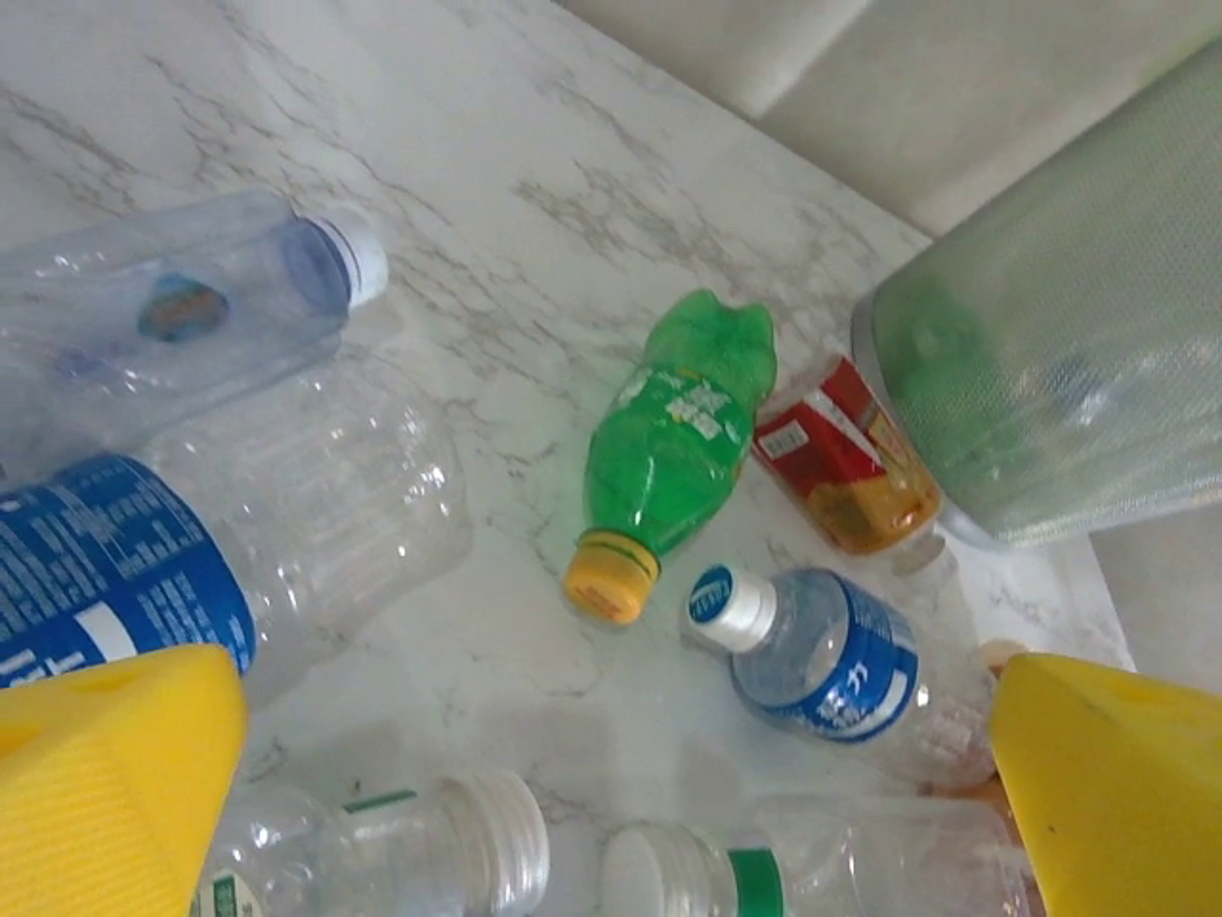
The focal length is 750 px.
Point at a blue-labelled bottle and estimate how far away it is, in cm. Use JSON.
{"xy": [825, 658], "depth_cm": 28.1}
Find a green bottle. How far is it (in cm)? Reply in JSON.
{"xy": [673, 440], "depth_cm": 28.0}
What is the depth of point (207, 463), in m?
0.18
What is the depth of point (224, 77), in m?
0.29
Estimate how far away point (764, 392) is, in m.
0.33
